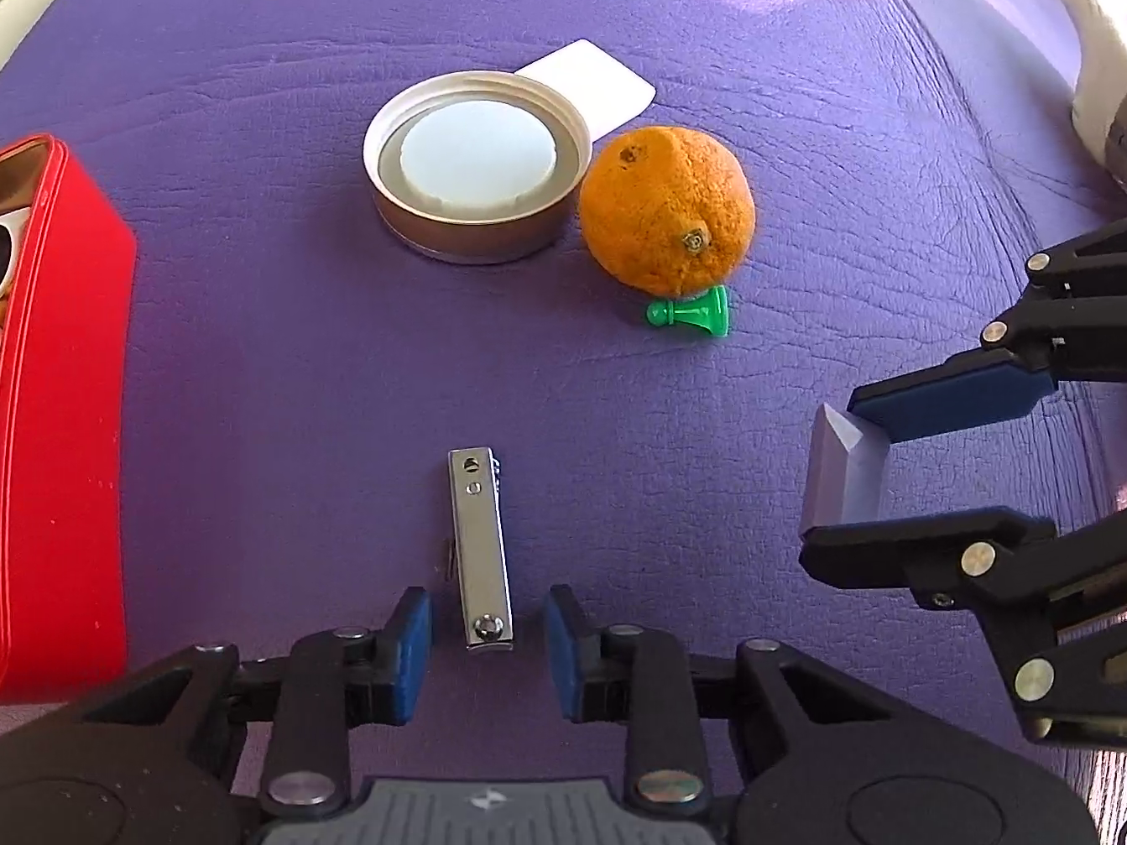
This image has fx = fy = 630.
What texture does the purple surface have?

It has a wrinkled, leather-like texture.

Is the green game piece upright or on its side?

It is lying on its side.

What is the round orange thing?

an orange or similar citrus fruit

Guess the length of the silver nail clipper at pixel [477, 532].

about 5.4 centimeters

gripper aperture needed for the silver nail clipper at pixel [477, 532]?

about 1.3 centimeters

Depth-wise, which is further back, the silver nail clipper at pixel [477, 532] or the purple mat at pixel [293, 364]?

the purple mat

